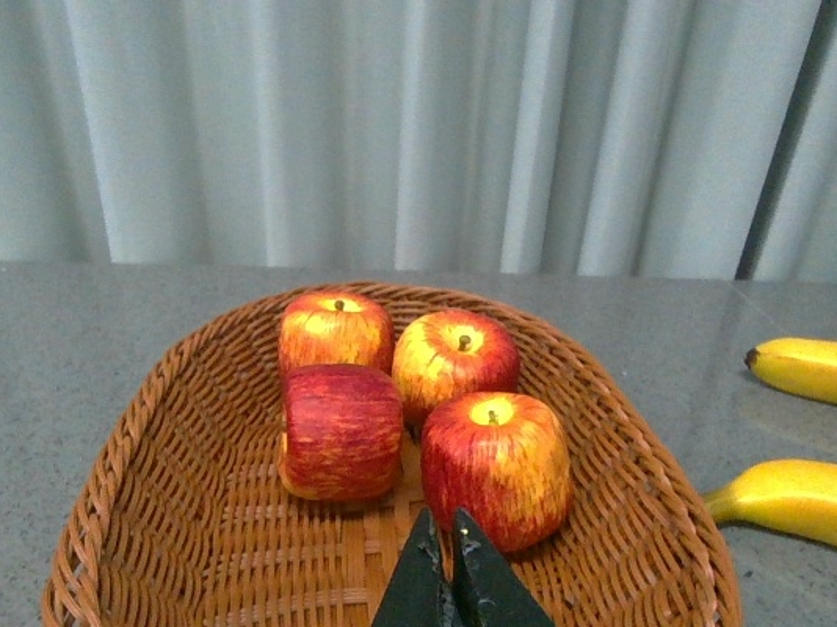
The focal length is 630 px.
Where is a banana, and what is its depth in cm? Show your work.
Position in the image: (814, 500)
Opposite edges: (787, 532), (807, 459)
Size in pixels = √((807 - 787)² + (532 - 459)²) = 76 px
Actual size ≈ 3.8 cm
Depth = focal length × actual size / size in pixels = 630 × 3.8 / 76 = 31.5 cm
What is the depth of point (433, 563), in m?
0.083
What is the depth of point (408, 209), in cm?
62.1
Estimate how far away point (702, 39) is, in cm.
56.0
